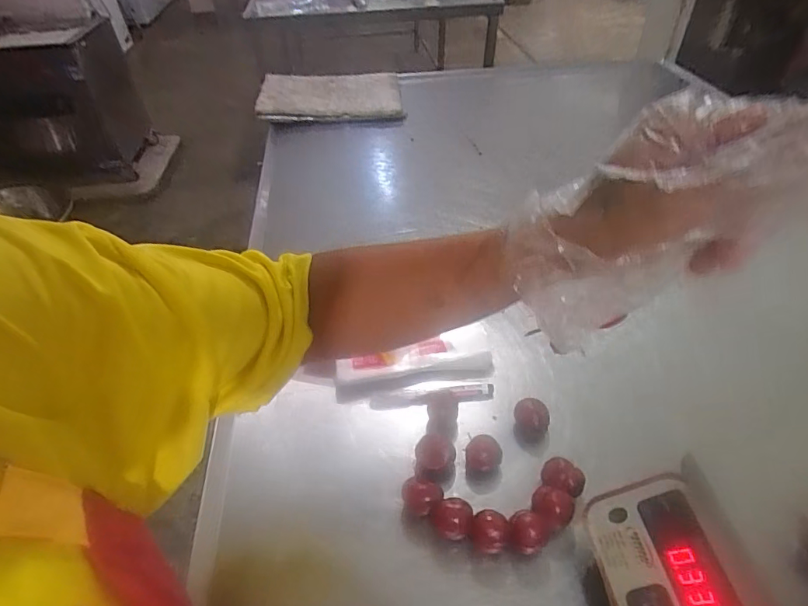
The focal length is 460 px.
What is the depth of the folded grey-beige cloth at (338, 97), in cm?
111.8
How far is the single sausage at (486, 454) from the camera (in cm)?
45.7
